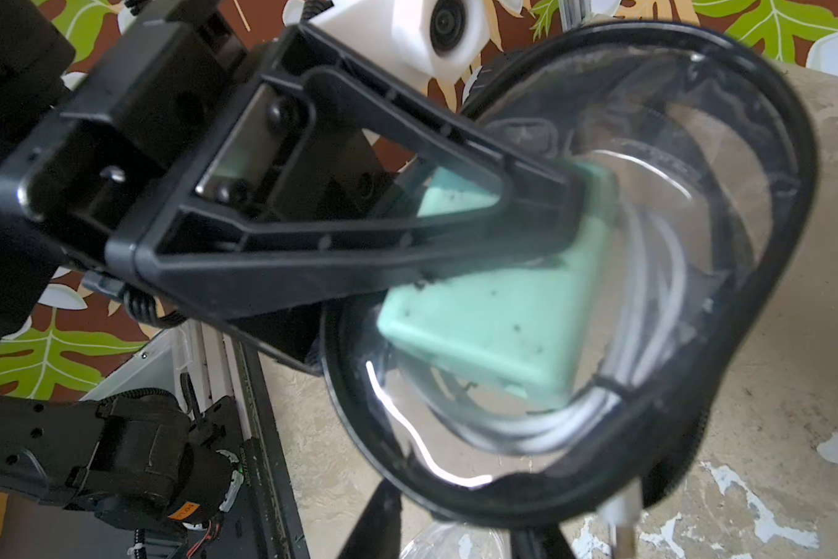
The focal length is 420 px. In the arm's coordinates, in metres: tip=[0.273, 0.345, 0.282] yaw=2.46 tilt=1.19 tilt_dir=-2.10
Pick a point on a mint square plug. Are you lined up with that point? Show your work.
Mint square plug: at (491, 314)
Spot straight below the gripper: (454, 502)
Gap right in the image ≈ 0.020 m
Gap up in the image ≈ 0.021 m
Image right, in the arm's axes = (cos(yaw), sin(yaw)) = (cos(2.46), sin(2.46)) = (-0.777, 0.630)
Image up, in the arm's axes = (-sin(yaw), cos(yaw)) = (-0.630, -0.777)
Move = gap right * image right + gap up * image up = 0.020 * (-0.777, 0.630) + 0.021 * (-0.630, -0.777) = (-0.029, -0.004) m
Goal = tip + move = (0.273, 0.345) + (-0.029, -0.004) = (0.244, 0.341) m
Length of the move = sqrt((-0.029)^2 + (-0.004)^2) = 0.029 m
Lined up (within 0.02 m)? 0.029 >= 0.02, so no
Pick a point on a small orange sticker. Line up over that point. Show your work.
Small orange sticker: at (181, 512)
Spot straight below the gripper: (454, 502)
Gap right in the image ≈ -0.350 m
Gap up in the image ≈ 0.059 m, ignoring height (the point only appears below the landing spot because of the viewpoint)
Image right, in the arm's axes = (cos(yaw), sin(yaw)) = (cos(2.46), sin(2.46)) = (-0.777, 0.630)
Image up, in the arm's axes = (-sin(yaw), cos(yaw)) = (-0.630, -0.777)
Move = gap right * image right + gap up * image up = -0.350 * (-0.777, 0.630) + 0.059 * (-0.630, -0.777) = (0.235, -0.266) m
Goal = tip + move = (0.273, 0.345) + (0.235, -0.266) = (0.508, 0.079) m
Length of the move = sqrt(0.235^2 + (-0.266)^2) = 0.355 m
Lined up before the move (within 0.02 m)? 0.355 >= 0.02, so no
